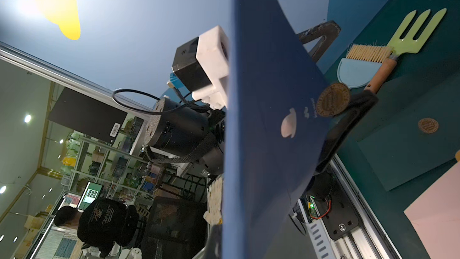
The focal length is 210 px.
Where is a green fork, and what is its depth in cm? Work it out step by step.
Position in the image: (401, 45)
Opposite edges: (391, 38), (411, 53)
Apparent size = sqrt((411 - 391)^2 + (53 - 38)^2) = 25 px
Actual size: about 5.6 cm
Distance = focal length * actual size / apparent size = 210 * 5.6 / 25 = 47.0 cm
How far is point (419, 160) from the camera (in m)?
0.353
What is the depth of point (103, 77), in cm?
66.1
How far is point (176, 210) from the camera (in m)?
1.688
